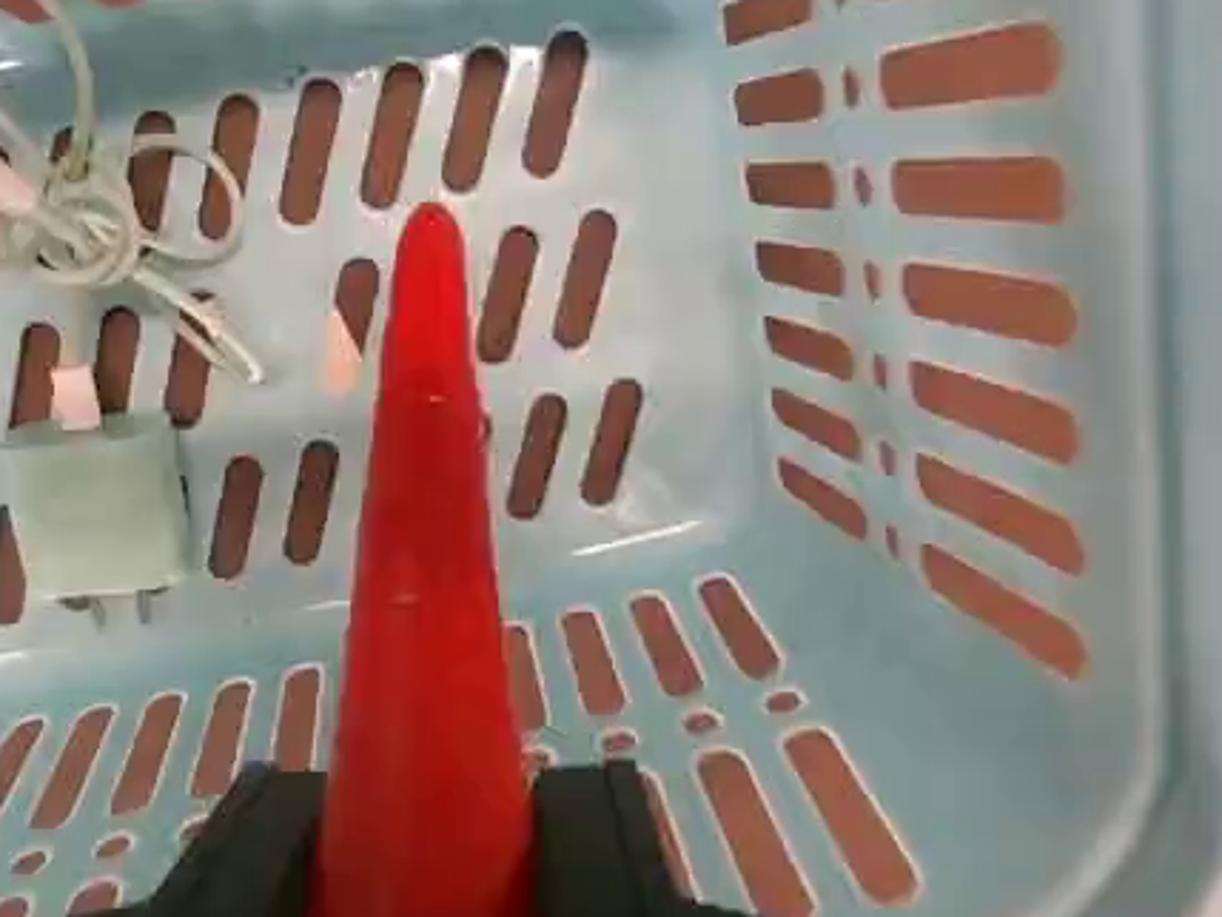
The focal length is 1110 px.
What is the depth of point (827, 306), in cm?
25.1
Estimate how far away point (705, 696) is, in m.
0.26
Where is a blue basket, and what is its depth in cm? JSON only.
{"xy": [1183, 482], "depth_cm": 15.2}
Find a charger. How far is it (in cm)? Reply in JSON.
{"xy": [101, 516], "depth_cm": 28.4}
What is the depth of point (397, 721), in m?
0.13
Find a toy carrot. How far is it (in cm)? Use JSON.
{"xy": [423, 653], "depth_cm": 13.7}
